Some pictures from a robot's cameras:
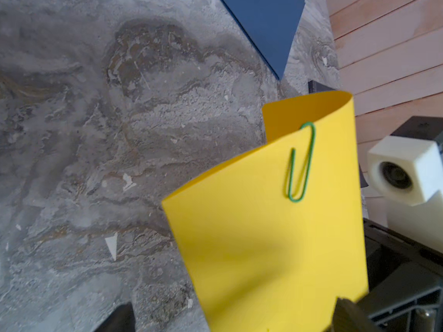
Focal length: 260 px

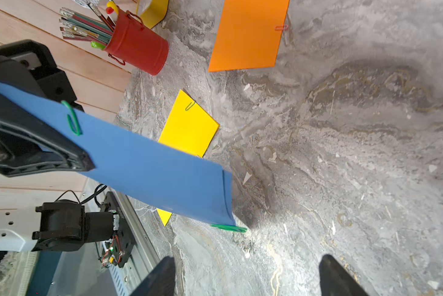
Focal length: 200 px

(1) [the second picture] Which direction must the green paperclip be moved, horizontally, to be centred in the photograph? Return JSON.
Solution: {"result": "right"}
